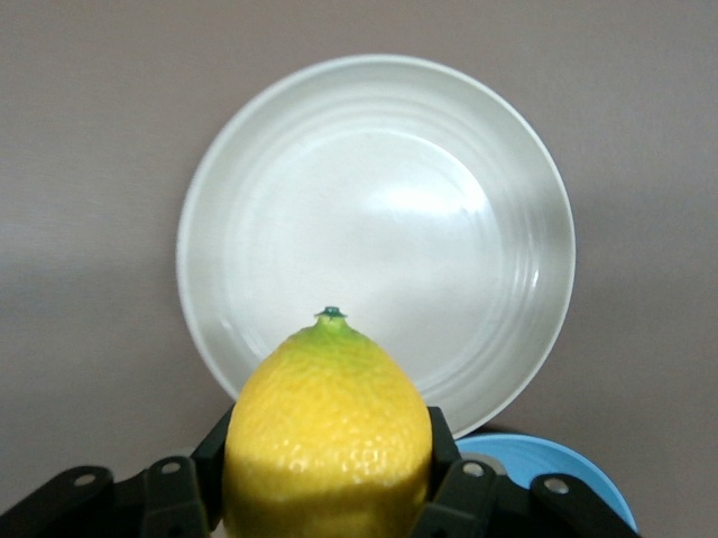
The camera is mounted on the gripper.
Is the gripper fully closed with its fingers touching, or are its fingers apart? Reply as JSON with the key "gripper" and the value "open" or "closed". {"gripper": "open"}
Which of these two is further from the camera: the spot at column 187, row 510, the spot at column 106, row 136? Farther: the spot at column 106, row 136
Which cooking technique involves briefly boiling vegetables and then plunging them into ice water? Blanching
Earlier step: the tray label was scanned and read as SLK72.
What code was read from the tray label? The tray label was read as SLK72.
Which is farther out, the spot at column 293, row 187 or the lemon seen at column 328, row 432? The spot at column 293, row 187 is the more distant one.
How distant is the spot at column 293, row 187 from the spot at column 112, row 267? The distance is about 9.9 centimeters.
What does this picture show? A black gripper is holding a yellow lemon in front of a round white plate on a grey-brown surface.
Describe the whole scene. A shiny white plate with nothing on it lies on a plain grey-brown surface. In the foreground, a lemon with a greenish tip sits between the black fingers of a gripper. Part of a round blue dish-like object shows at the lower right, behind one of the fingers.
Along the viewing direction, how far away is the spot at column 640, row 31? Its depth is about 24.2 centimeters.
